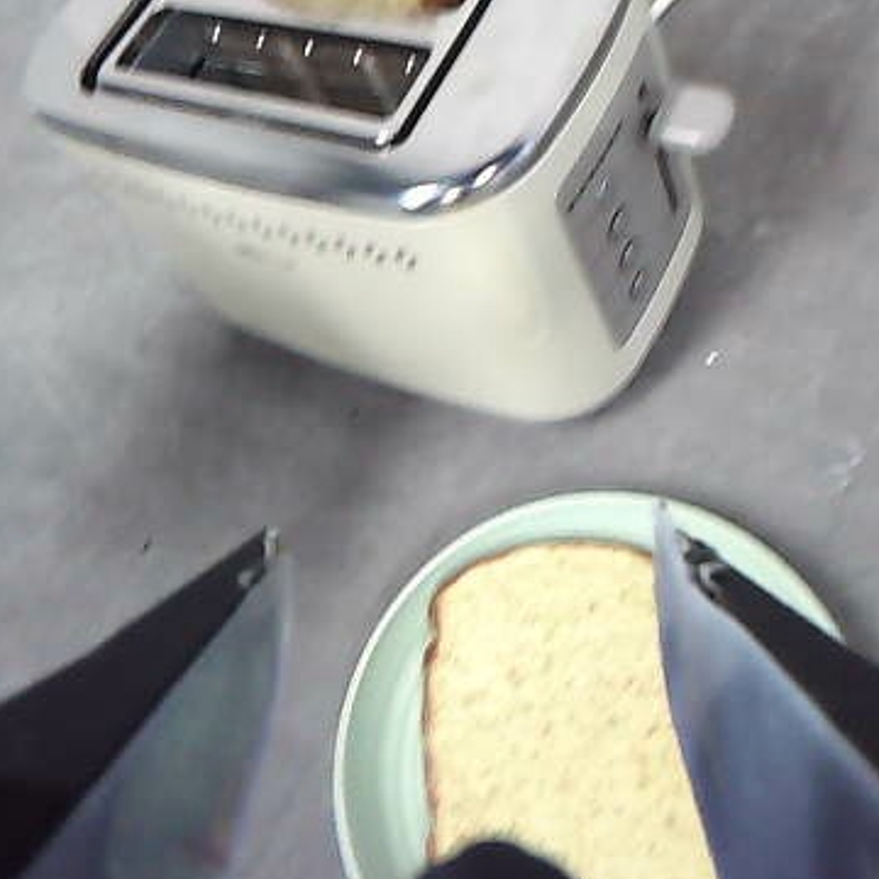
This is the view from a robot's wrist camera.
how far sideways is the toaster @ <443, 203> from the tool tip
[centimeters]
left: 1.0 centimeters
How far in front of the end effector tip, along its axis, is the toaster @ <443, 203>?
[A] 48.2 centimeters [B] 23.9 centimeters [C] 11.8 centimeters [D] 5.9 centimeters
[B]
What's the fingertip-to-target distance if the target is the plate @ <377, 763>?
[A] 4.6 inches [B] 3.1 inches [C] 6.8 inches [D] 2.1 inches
[D]
